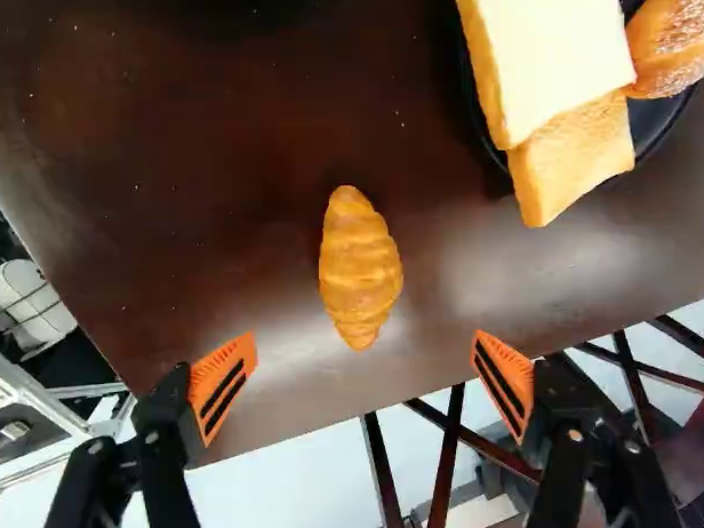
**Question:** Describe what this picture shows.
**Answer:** A croissant sits on a dark brown table in front of two orange-tipped gripper fingers, with a dark plate of bread slices and a roll at the upper right.

**Question:** Could you work out the distance between the black plate near 666,114 and the spot at 176,378 (centimeters)? Reply in plain English.
**Answer:** Going straight from the black plate near 666,114 to the spot at 176,378 covers 42.2 centimetres.

**Question:** Could you work out the distance between the dark table near 157,208 and the croissant near 360,268 (centimeters)? Reply in plain English.
**Answer:** As the crow flies, the dark table near 157,208 to the croissant near 360,268 is 14.2 centimetres.

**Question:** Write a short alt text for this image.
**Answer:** A robot gripper's view of a croissant on a dark table, near a plate of bread.

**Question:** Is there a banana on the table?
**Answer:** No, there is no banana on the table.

**Question:** Can you tell if the croissant near 360,268 is more than 12 centimetres away from the camera?
**Answer:** yes

